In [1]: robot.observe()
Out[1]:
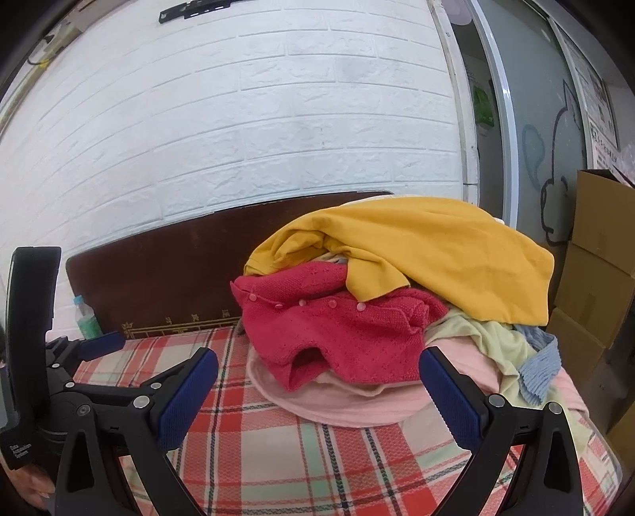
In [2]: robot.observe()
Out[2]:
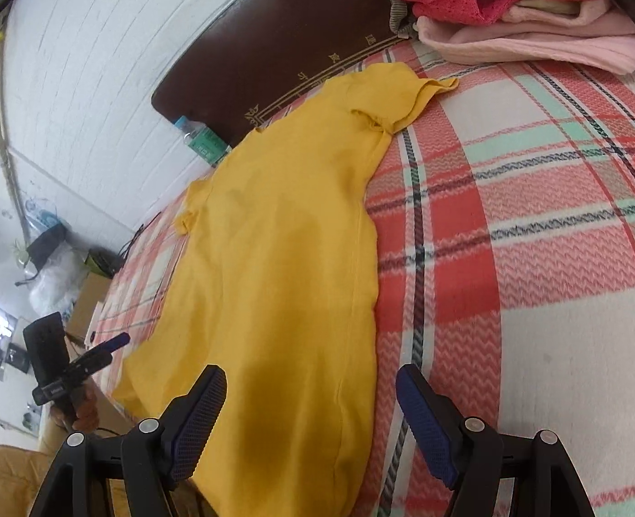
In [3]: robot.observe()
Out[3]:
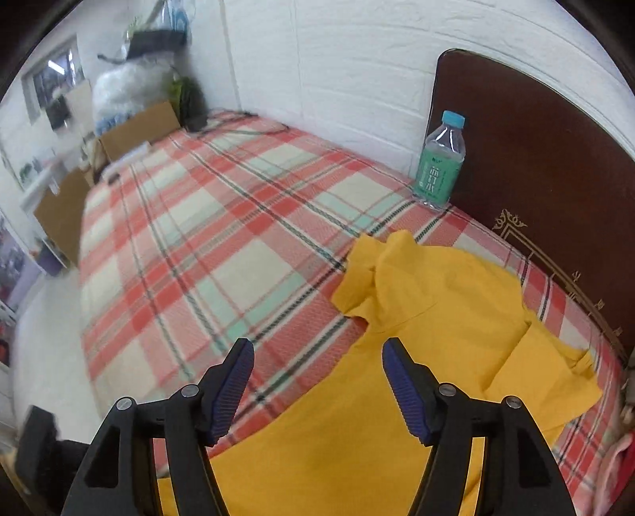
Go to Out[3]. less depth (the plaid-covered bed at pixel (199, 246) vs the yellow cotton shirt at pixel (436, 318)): the yellow cotton shirt
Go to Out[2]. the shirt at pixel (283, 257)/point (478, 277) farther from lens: the shirt at pixel (283, 257)
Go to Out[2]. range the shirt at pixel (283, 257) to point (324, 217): 4.1 cm
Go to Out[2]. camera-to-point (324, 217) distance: 20.1 cm
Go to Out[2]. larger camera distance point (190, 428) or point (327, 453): point (327, 453)
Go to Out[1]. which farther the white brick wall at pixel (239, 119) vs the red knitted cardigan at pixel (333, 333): the white brick wall
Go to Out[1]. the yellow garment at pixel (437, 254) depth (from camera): 28.1 cm
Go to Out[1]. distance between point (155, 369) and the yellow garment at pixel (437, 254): 51.9 cm
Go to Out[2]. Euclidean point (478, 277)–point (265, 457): 13.7 cm
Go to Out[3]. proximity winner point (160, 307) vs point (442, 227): point (160, 307)
